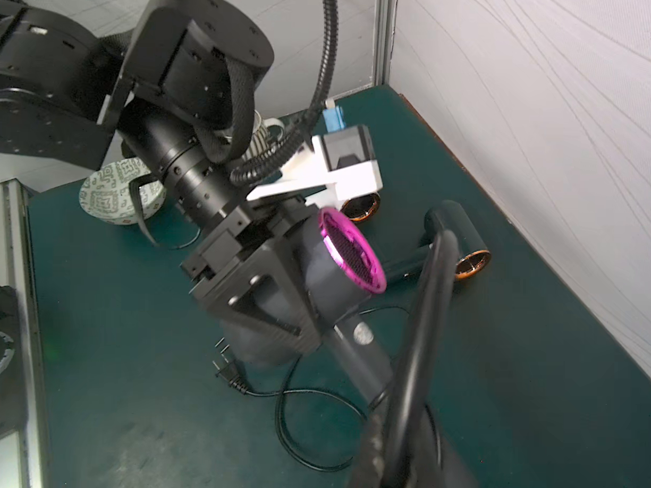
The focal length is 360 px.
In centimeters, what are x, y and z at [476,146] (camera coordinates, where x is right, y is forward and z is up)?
(30.9, 67.7, 18.5)

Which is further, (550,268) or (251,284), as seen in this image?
(550,268)

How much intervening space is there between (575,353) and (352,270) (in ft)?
1.567

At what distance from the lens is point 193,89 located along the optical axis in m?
0.232

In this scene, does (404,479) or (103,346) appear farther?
(103,346)

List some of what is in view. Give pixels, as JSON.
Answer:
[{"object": "hair dryer", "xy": [352, 256]}]

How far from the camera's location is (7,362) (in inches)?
21.62

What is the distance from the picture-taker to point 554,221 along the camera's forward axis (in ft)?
1.840

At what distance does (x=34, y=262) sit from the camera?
64.7cm

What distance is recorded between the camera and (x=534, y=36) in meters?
0.474

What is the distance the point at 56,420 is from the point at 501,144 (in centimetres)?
75.8

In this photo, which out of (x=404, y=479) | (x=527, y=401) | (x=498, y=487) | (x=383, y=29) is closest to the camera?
(x=404, y=479)

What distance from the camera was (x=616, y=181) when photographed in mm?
438

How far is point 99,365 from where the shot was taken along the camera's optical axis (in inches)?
21.72

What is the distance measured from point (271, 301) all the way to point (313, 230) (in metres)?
0.052

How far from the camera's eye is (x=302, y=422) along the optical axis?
0.490 meters

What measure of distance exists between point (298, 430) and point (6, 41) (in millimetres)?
442

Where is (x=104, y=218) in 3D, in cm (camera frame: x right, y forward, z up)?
(-33.5, 62.9, 4.0)
